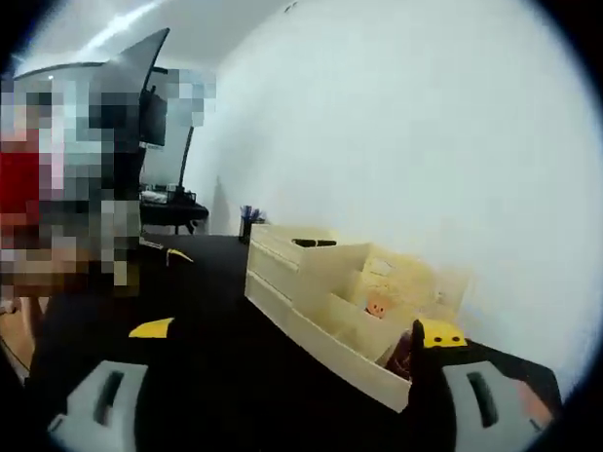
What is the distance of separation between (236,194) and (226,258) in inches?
20.80

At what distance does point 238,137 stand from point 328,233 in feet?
2.84

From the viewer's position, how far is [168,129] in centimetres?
186.0

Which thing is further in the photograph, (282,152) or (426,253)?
(282,152)

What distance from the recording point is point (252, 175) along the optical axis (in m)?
0.90

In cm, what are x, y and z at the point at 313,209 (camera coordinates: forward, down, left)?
(62.8, -4.9, -3.6)

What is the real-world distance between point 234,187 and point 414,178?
882 millimetres

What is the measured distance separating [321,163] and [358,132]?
147mm

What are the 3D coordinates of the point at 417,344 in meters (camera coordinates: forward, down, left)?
(0.077, 0.058, -0.057)

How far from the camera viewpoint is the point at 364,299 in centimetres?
28.9

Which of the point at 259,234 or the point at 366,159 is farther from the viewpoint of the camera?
the point at 366,159

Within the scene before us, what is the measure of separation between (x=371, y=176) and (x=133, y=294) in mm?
578

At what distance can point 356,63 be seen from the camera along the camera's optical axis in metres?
0.50

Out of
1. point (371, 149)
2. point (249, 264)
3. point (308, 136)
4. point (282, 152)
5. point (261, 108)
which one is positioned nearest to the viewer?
point (249, 264)

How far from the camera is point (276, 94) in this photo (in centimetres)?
79.9

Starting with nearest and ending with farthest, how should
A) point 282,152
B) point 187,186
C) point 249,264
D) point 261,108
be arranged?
point 249,264, point 282,152, point 261,108, point 187,186

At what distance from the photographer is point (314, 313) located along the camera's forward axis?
0.32m

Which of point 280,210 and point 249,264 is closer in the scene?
point 249,264

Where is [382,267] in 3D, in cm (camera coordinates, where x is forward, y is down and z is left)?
(28.2, 6.1, -11.9)

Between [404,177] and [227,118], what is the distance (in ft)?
4.11

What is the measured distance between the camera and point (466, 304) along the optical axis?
306 millimetres

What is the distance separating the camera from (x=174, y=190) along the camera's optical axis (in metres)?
1.21

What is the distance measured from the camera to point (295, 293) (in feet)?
0.93
